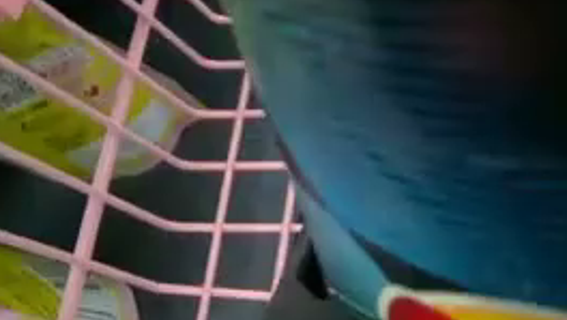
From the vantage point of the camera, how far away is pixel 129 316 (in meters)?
0.345

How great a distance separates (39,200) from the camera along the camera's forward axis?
1.350ft

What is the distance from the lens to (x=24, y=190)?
41.8 centimetres

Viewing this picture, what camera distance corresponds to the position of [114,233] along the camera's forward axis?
1.269 ft
